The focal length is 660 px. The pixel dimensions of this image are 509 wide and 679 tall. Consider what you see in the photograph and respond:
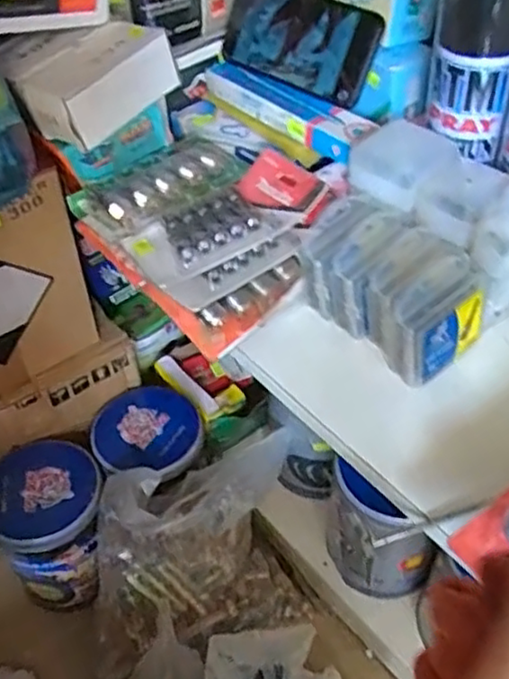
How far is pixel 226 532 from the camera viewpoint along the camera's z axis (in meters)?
0.648

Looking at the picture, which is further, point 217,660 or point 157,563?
point 157,563

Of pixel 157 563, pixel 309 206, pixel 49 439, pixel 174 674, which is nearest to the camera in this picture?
pixel 309 206

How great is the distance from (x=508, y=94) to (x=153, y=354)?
495 mm

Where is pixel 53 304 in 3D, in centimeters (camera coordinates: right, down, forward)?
(-19.3, -3.3, 64.5)

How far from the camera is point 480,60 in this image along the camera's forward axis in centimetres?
45.9

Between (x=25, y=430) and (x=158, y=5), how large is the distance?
16.72 inches

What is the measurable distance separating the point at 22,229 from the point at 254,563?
0.394 meters

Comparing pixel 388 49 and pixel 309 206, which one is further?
pixel 388 49

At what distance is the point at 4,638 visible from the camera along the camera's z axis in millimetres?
741

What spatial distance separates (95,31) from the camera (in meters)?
0.576

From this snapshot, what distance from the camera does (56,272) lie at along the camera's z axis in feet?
2.056

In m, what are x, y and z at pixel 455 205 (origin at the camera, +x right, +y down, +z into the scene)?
(0.142, -0.094, 0.467)

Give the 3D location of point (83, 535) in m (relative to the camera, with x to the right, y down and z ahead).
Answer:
(-0.166, 0.190, 0.646)

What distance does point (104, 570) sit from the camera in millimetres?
631

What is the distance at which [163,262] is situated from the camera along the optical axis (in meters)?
0.492

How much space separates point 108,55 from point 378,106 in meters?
0.226

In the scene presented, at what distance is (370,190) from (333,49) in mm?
153

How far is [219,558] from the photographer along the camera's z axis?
63.6 centimetres

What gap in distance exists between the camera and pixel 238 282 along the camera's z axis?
48.3 cm

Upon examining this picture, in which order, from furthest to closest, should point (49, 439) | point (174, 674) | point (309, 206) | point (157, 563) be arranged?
point (49, 439)
point (157, 563)
point (174, 674)
point (309, 206)

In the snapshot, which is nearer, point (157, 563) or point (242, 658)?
point (242, 658)

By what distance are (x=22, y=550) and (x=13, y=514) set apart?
0.116 feet
